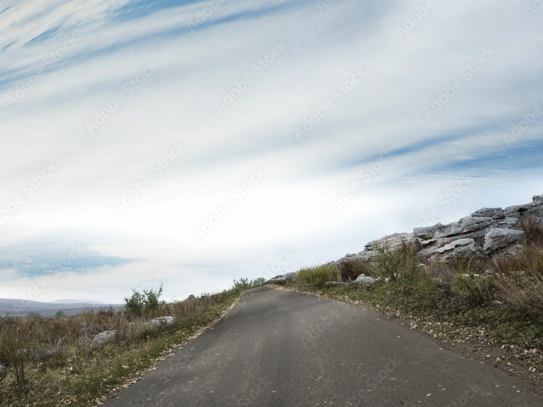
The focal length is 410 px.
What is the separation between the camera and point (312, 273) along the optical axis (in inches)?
911

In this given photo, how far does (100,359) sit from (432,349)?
29.3ft

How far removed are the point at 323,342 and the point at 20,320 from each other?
18564mm

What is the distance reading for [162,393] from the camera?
290 inches

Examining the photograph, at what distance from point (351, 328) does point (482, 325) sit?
3.19 metres

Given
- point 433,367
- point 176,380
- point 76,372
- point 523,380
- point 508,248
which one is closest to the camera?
point 523,380

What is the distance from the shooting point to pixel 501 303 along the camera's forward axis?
7.46 m

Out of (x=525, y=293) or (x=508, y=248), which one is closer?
(x=525, y=293)

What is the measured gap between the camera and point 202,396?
22.2ft

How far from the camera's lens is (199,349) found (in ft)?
35.7

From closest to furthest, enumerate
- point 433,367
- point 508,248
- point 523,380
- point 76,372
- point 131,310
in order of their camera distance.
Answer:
point 523,380, point 433,367, point 76,372, point 508,248, point 131,310

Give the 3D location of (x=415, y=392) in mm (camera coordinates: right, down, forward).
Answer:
(1864, 2447, 5229)

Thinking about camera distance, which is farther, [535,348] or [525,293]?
[525,293]

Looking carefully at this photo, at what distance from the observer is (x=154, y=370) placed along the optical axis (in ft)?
30.5

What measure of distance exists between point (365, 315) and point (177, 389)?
555 cm

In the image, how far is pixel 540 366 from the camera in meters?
5.29

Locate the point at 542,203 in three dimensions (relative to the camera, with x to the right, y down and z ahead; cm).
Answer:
(1470, 1, 2175)

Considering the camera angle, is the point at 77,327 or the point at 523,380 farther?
the point at 77,327

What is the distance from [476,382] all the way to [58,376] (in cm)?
945

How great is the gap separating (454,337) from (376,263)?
844 cm

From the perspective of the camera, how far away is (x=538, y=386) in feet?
15.9

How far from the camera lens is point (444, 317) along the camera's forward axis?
27.5 ft

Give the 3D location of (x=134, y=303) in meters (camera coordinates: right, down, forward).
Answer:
(-7.49, 5.52, 22.87)
